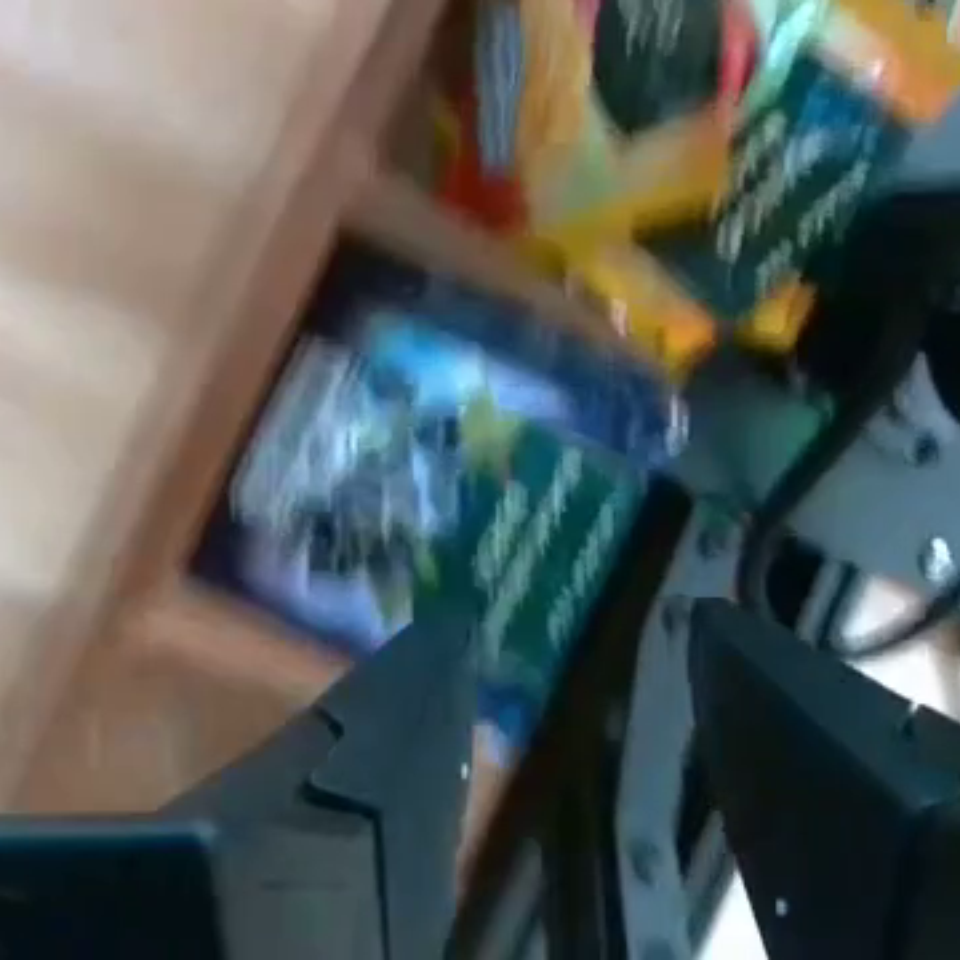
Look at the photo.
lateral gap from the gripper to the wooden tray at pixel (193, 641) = 0.064 meters to the left
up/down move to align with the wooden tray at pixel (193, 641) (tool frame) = 0.021 meters down
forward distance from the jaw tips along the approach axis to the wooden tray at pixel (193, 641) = 0.031 meters
